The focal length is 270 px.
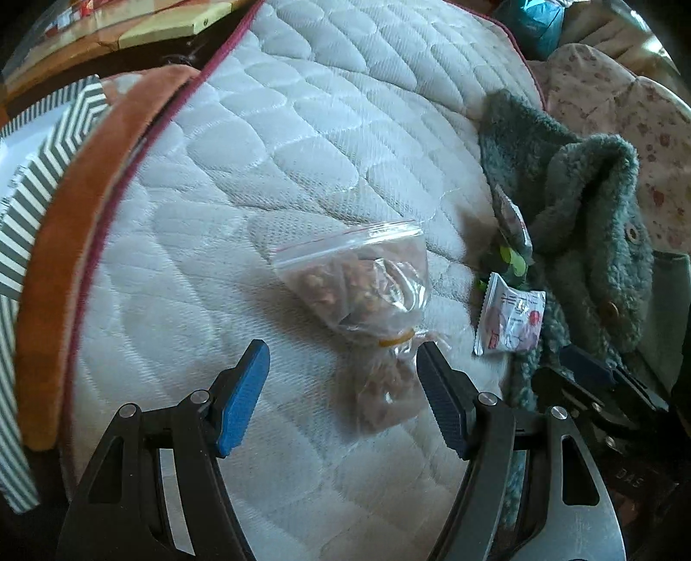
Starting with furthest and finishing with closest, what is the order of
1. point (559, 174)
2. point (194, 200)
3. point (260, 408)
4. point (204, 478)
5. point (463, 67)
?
point (463, 67) > point (559, 174) > point (194, 200) > point (260, 408) > point (204, 478)

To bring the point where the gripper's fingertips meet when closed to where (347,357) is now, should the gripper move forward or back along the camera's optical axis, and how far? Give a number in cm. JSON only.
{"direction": "forward", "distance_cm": 2.0}

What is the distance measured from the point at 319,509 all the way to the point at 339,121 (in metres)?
0.30

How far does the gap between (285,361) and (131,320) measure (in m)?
0.10

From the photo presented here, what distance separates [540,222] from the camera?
24.3 cm

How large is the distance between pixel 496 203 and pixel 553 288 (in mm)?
121

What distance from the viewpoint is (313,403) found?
0.451 ft

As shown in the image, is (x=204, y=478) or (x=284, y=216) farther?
(x=284, y=216)

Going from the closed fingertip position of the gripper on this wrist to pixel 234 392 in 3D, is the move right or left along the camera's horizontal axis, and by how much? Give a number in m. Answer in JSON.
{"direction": "left", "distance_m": 0.033}

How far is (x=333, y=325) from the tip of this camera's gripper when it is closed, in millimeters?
14

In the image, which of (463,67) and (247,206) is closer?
(247,206)

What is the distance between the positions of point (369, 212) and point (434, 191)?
83mm

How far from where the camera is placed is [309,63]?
0.24 m

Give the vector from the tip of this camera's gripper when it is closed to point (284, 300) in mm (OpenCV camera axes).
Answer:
(-32, -24, 19)

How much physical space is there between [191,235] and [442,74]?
36.8cm

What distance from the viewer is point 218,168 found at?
164 mm

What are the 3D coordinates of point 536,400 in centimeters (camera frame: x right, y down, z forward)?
(17.8, 10.8, 17.8)

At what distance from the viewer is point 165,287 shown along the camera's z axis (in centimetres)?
13.4

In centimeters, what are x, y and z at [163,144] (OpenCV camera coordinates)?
(-14.5, -11.1, 15.8)

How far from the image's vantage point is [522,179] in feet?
0.98

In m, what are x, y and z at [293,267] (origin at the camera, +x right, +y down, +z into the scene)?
(-0.024, -0.007, 0.131)

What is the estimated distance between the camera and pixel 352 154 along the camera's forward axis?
0.20 m

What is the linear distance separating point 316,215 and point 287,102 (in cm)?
13.2

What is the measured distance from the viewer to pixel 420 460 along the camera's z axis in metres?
0.15

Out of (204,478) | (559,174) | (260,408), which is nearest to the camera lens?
(204,478)

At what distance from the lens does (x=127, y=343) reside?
11.9cm

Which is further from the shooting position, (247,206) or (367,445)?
(247,206)
